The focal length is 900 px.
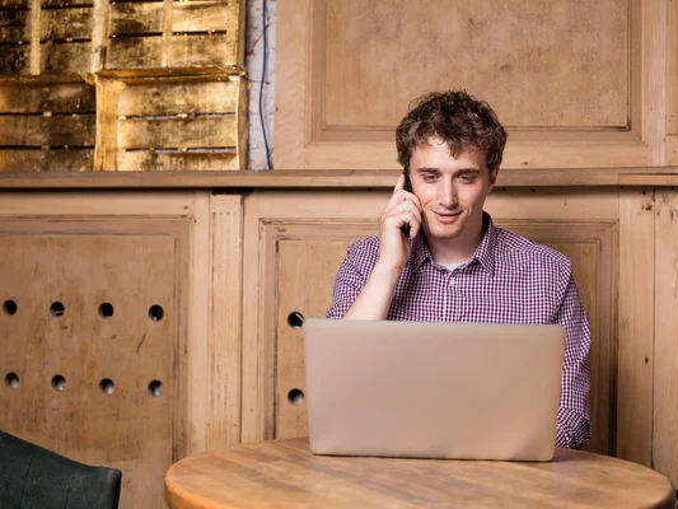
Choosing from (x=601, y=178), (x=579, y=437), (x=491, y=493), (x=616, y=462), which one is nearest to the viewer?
(x=491, y=493)

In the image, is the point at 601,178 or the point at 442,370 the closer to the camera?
the point at 442,370

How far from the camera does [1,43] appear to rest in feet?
9.99

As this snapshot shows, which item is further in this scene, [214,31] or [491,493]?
[214,31]

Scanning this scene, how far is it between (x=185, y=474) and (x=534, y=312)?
1030 millimetres

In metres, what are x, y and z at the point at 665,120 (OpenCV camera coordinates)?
(0.96, -0.39, 2.64)

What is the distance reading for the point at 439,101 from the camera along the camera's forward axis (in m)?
2.32

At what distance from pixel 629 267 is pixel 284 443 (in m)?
1.26

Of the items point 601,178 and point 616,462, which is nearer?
point 616,462

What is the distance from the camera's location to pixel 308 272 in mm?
2704

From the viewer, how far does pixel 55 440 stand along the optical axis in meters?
2.82

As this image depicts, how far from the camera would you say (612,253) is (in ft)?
8.37

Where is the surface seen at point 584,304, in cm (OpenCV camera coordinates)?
(70, 14, 258)

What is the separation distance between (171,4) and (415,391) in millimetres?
1908

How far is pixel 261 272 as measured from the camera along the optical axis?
2.72 m

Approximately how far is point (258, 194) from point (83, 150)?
704mm

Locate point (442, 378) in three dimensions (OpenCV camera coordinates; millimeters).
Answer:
(169, 203, 1471)

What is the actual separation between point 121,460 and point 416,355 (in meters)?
1.61

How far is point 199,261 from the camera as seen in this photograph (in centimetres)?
275

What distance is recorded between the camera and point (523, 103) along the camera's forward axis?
274cm

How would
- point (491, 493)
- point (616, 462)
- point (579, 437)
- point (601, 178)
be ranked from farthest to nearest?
point (601, 178), point (579, 437), point (616, 462), point (491, 493)

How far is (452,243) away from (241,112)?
38.9 inches

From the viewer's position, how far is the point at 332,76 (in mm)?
2816
